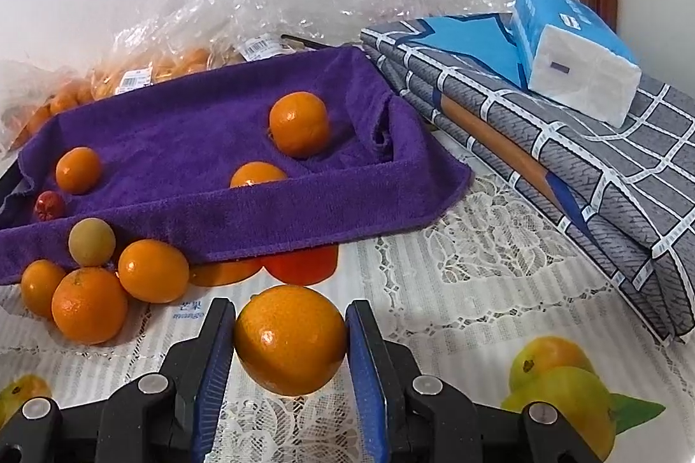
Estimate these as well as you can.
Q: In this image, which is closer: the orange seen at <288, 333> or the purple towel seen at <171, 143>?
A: orange
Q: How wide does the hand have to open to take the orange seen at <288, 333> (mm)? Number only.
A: 32
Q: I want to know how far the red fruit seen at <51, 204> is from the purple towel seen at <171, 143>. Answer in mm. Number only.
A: 114
